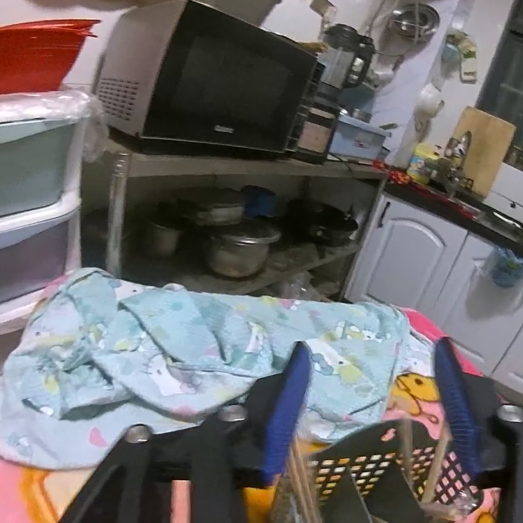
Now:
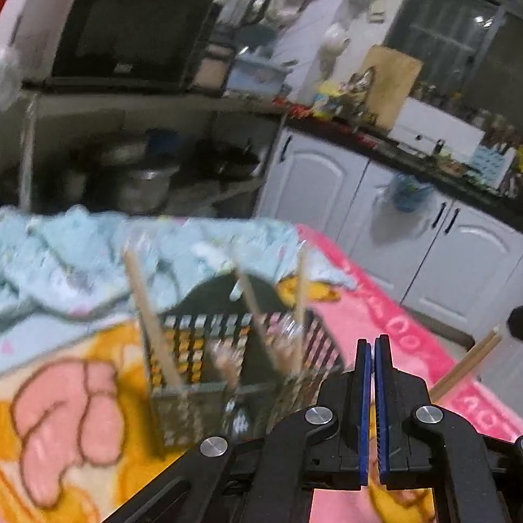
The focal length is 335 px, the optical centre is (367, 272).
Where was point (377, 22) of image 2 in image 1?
[470, 83]
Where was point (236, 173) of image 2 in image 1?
[333, 238]
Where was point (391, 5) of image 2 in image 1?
[482, 64]
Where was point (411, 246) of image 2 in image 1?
[506, 321]
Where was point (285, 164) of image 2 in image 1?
[382, 230]
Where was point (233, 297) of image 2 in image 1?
[384, 437]
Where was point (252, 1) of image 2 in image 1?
[352, 62]
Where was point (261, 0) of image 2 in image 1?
[360, 60]
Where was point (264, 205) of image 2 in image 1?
[359, 270]
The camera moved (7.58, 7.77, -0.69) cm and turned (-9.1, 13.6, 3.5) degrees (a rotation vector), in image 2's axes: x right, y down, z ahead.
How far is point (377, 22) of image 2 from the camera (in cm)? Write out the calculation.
Same point in image 1: (470, 83)
Lens distortion: too large to triangulate
Estimated depth ~ 158.8 cm
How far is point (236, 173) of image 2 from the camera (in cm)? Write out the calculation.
Same point in image 1: (333, 238)
Lens distortion: too large to triangulate
Estimated depth ~ 127.0 cm
